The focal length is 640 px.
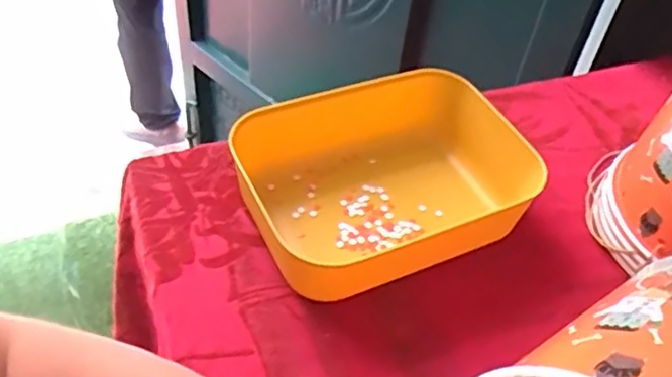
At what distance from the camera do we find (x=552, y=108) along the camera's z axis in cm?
56.8

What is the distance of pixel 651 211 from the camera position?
41.8 cm

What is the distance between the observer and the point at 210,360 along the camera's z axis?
1.232 feet

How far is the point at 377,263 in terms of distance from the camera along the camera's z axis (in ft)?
1.231

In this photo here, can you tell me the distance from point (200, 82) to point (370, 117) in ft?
2.829

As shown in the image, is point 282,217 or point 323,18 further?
point 323,18

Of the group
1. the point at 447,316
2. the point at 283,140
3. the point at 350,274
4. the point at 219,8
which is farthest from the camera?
the point at 219,8

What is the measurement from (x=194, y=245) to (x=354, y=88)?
0.161 metres

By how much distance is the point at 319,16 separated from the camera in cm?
92.5

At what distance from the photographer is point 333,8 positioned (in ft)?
2.925

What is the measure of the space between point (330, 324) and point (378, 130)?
0.531ft

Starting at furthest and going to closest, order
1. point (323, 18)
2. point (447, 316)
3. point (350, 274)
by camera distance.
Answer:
point (323, 18) > point (447, 316) > point (350, 274)

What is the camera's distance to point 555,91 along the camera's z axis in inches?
23.18

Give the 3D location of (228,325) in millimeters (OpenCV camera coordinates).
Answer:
(-66, 84, 392)

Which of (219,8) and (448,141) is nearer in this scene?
(448,141)

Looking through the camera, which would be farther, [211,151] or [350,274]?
[211,151]

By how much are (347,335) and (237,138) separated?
0.502 ft

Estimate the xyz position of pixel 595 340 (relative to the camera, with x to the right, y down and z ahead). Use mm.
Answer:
(105, 61, 259)

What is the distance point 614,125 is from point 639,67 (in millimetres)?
93

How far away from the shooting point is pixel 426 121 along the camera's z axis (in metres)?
0.496

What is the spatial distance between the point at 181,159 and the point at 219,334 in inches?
5.95

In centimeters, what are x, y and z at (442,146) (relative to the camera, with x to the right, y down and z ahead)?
(8.4, -3.3, 50.4)

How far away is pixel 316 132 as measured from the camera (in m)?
0.471
